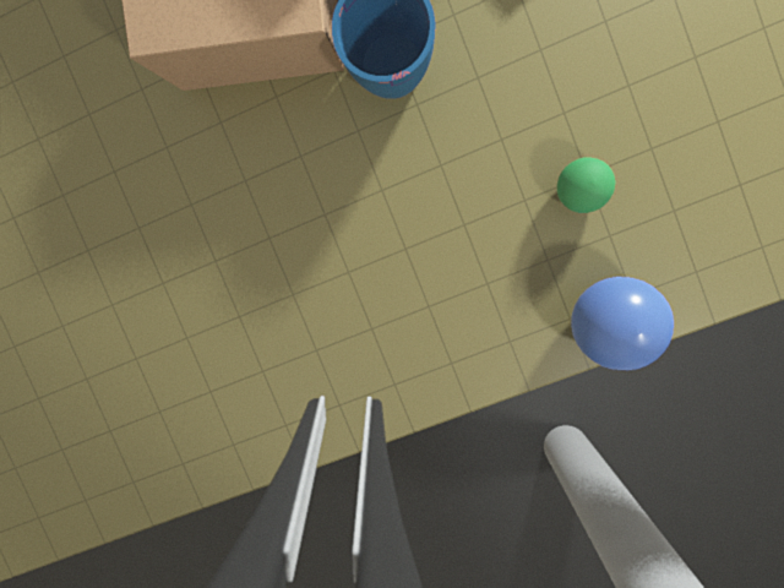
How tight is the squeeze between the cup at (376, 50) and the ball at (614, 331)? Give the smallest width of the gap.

Roughly 19 centimeters.

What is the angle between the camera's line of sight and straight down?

Roughly 8 deg.

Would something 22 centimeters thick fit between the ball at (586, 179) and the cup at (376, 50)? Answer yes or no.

No.

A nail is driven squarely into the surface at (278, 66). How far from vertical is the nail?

Roughly 90 deg.

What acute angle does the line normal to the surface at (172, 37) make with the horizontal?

Roughly 90 deg.

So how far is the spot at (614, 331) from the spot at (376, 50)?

Roughly 27 centimeters.

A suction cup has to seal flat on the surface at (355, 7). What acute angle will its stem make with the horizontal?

Roughly 3 deg.

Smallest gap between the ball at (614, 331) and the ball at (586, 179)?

Roughly 5 centimeters.

